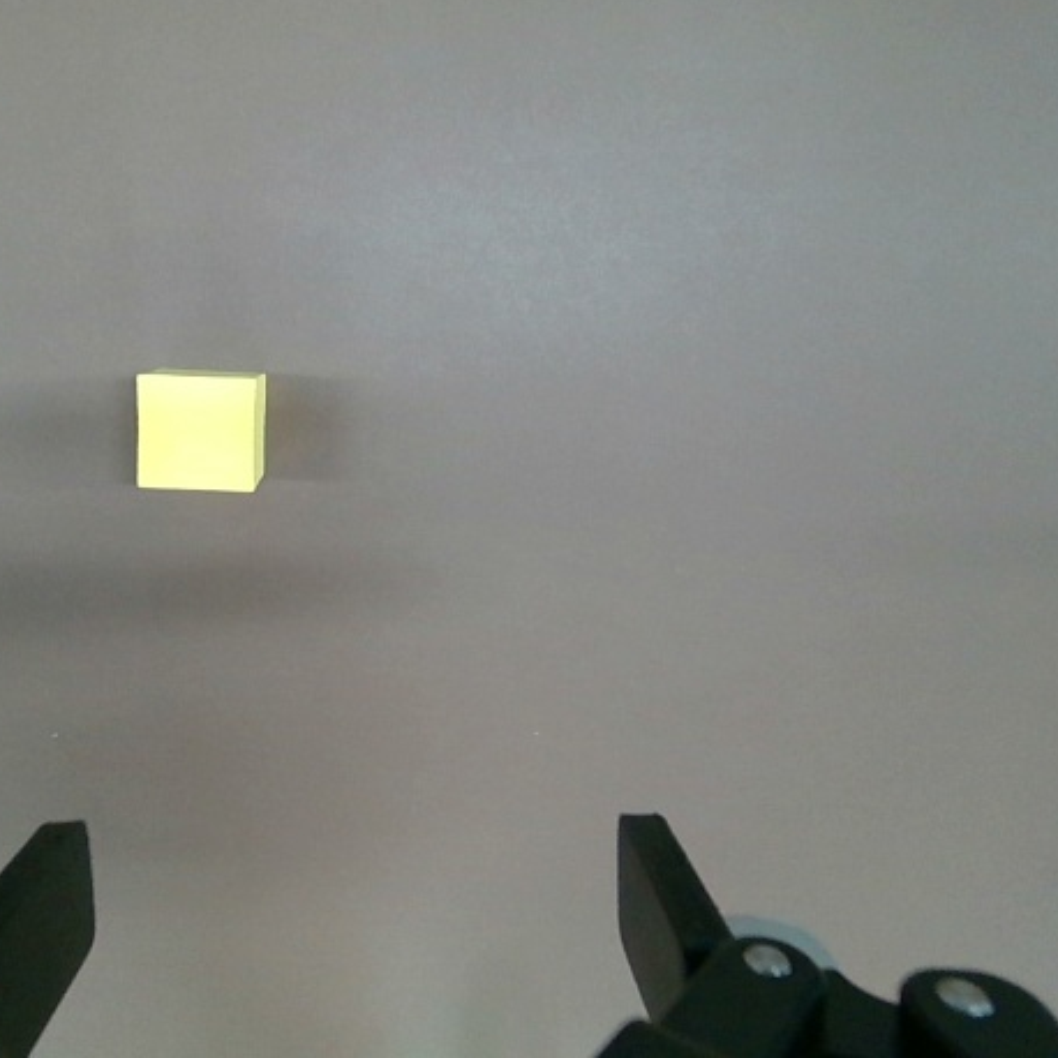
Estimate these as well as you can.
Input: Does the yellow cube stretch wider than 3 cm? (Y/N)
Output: Y
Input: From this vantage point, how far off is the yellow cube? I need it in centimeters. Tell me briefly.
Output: The scene depth at the yellow cube is 46.6 cm.
